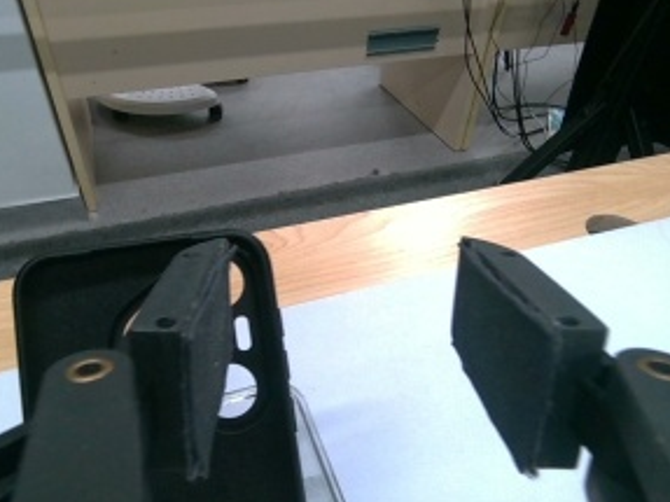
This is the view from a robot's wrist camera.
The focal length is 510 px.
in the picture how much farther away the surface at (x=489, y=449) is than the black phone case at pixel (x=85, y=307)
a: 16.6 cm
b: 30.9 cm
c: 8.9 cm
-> c: 8.9 cm
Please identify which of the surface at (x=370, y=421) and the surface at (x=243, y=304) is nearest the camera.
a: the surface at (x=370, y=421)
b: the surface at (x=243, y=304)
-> b: the surface at (x=243, y=304)
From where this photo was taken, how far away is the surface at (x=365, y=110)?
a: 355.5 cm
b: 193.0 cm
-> b: 193.0 cm
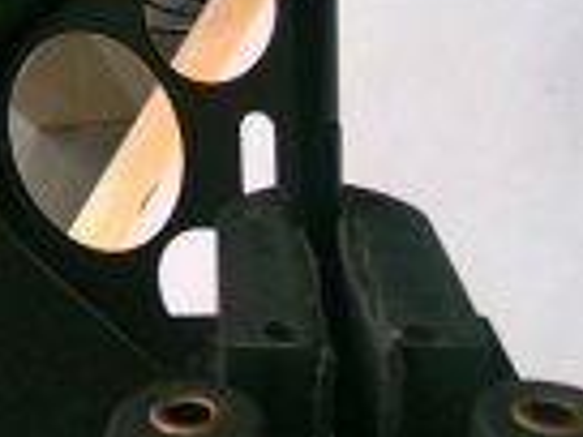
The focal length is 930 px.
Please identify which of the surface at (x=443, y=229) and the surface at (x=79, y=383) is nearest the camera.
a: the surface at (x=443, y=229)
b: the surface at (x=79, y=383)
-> b: the surface at (x=79, y=383)
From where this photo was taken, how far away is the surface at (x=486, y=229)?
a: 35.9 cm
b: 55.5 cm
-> a: 35.9 cm
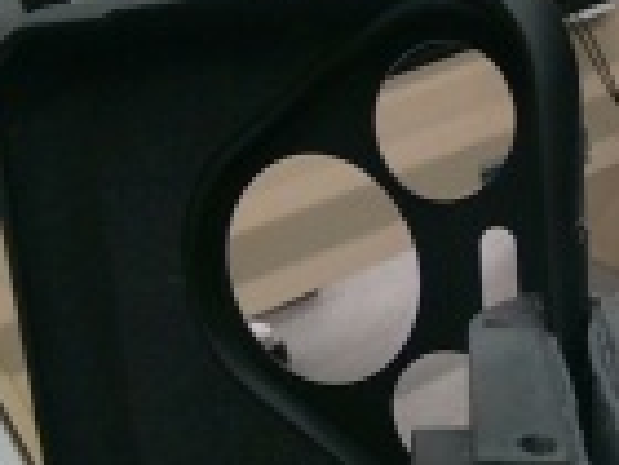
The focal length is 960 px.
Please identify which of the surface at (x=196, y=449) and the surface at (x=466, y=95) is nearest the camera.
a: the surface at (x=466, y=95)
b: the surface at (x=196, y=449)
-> b: the surface at (x=196, y=449)
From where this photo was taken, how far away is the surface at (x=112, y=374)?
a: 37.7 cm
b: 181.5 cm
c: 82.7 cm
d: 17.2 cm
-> d: 17.2 cm
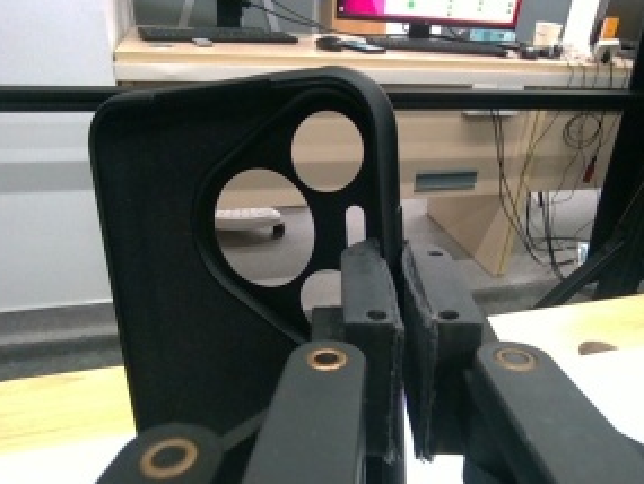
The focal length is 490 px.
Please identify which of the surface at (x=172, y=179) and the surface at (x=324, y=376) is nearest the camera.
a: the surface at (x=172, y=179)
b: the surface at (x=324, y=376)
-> b: the surface at (x=324, y=376)
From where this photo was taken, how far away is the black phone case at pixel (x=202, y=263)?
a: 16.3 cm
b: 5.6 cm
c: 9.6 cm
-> a: 16.3 cm
